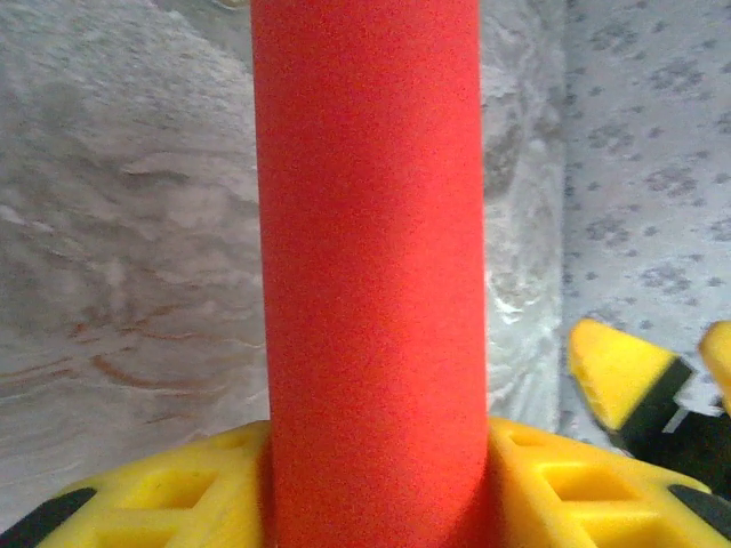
<question>Would you say the point at (x=63, y=482) lies more than 0.078 metres from where the camera is? Reply YES or NO.</question>
<answer>YES</answer>
<question>Which is the more faraway one, the point at (x=573, y=146) or the point at (x=318, y=182)? Use a full sentence.</question>
<answer>Seen from the camera, of the point at (x=573, y=146) and the point at (x=318, y=182) the further one is the point at (x=573, y=146).</answer>
<question>Tell me the distance from the viewpoint to the point at (x=263, y=70). Use a full sentence.</question>
<answer>The estimated depth of the point at (x=263, y=70) from the camera is 0.066 metres.</answer>
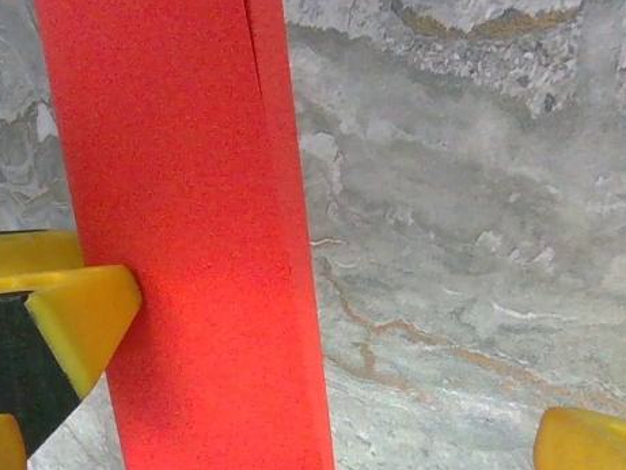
<question>Would you say the point at (x=417, y=249) lies more than 0.2 metres from where the camera is? Reply YES or NO.</question>
<answer>NO</answer>
<question>Which is the more faraway one, the point at (x=50, y=109) or the point at (x=190, y=177)? Use a full sentence.</question>
<answer>Seen from the camera, of the point at (x=50, y=109) and the point at (x=190, y=177) the further one is the point at (x=50, y=109).</answer>
<question>Tell me the distance from the viewpoint to the point at (x=573, y=414). Use a full sentence.</question>
<answer>The estimated depth of the point at (x=573, y=414) from the camera is 0.088 metres.</answer>
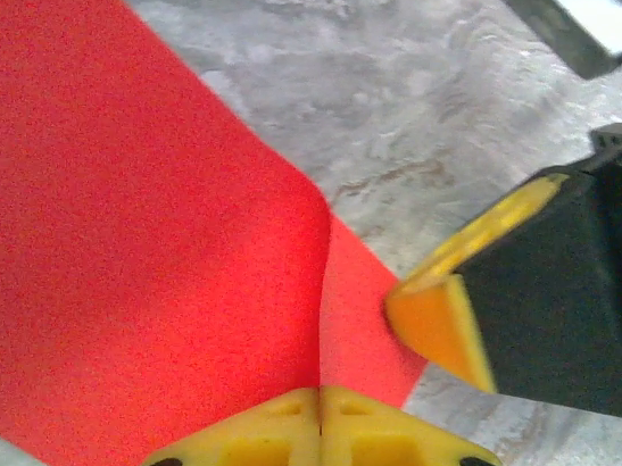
<question>Would you say the point at (x=160, y=281) lies more than 0.2 metres from where the camera is? Reply YES or NO.</question>
<answer>NO</answer>
<question>Which is the more faraway one, the point at (x=554, y=413) or the point at (x=137, y=316)? Use a full sentence.</question>
<answer>Seen from the camera, of the point at (x=554, y=413) and the point at (x=137, y=316) the further one is the point at (x=554, y=413).</answer>
<question>Tell me the distance from the viewpoint to the point at (x=616, y=18). Use a full sentence.</question>
<answer>The estimated depth of the point at (x=616, y=18) from the camera is 0.099 metres.</answer>
